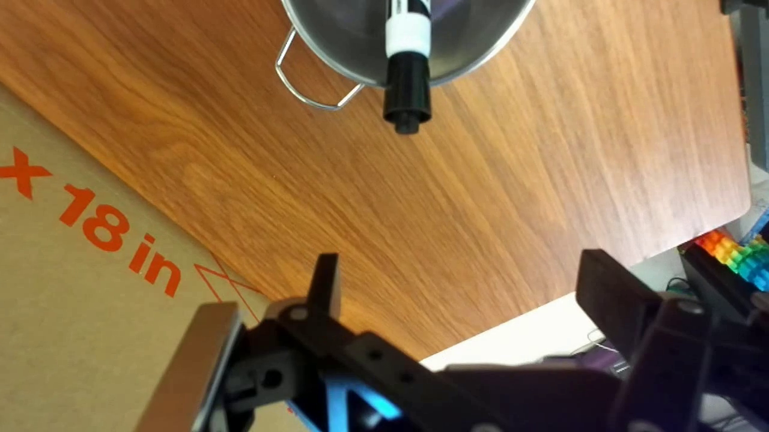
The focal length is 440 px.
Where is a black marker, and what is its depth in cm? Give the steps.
Position in the image: (407, 27)
Edges: (388, 67), (428, 67)
Size in pixels = 428 − 388 = 40 px
Actual size ≈ 1.4 cm
Distance = focal length × actual size ÷ size in pixels = 440 × 1.4 ÷ 40 = 15.4 cm
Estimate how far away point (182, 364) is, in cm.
9.1
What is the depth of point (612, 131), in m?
0.276
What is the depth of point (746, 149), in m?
0.296
